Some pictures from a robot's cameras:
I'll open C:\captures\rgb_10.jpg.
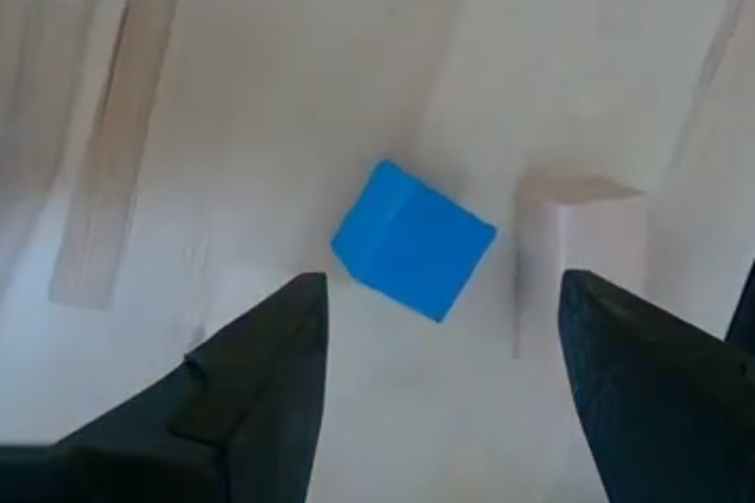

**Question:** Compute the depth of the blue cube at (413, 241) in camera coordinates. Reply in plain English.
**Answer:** Roughly 17.6 centimetres.

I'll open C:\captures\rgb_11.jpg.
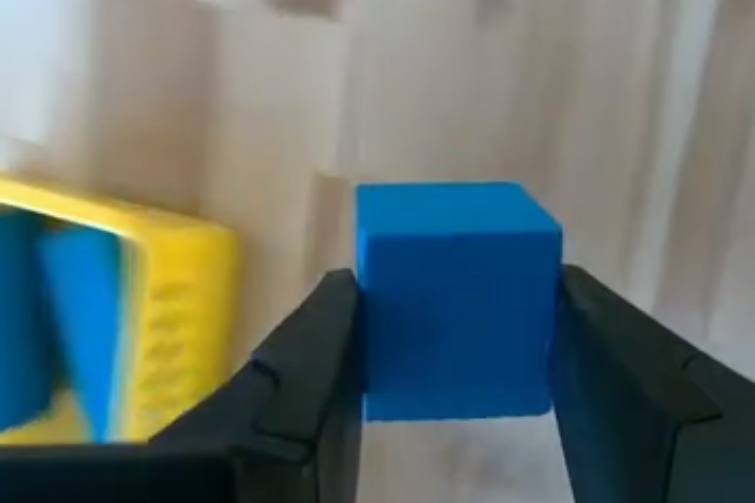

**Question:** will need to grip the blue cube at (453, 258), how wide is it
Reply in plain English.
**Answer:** roughly 2.7 centimetres

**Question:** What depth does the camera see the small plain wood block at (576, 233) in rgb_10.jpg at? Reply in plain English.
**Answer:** Somewhere near 21.4 centimetres.

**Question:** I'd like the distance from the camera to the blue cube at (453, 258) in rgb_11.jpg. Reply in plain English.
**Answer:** I'd say 9.5 centimetres.

